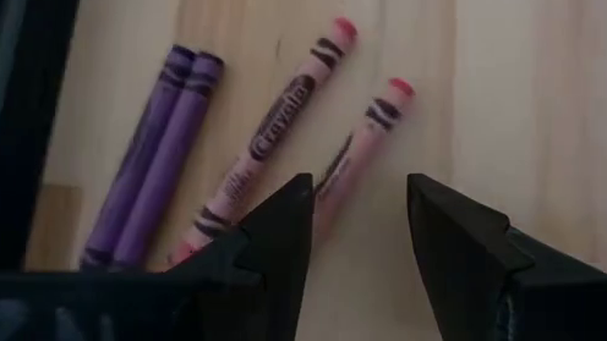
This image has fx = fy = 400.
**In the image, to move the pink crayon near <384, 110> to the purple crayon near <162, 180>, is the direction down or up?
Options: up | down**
down

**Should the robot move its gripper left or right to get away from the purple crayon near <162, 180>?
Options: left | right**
right

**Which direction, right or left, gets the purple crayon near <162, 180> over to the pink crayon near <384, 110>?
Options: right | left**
right

